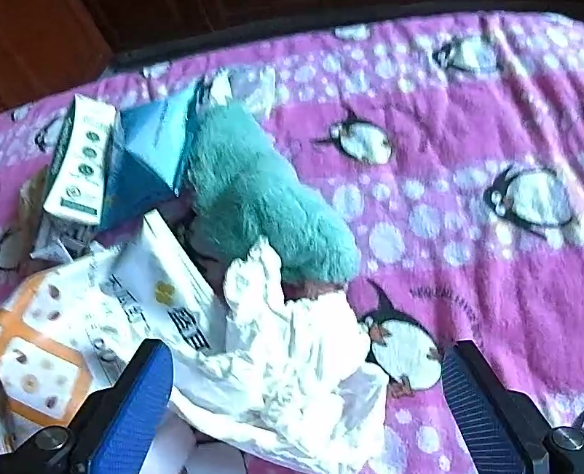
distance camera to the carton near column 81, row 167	0.258 m.
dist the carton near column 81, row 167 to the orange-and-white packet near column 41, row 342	0.126 m.
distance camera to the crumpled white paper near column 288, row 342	0.184 m.
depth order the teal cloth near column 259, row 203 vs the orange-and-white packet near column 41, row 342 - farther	The teal cloth.
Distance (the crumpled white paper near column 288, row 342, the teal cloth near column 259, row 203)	0.066 m.
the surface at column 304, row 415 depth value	0.176 m.
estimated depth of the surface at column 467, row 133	0.266 m.
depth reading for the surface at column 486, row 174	0.247 m.
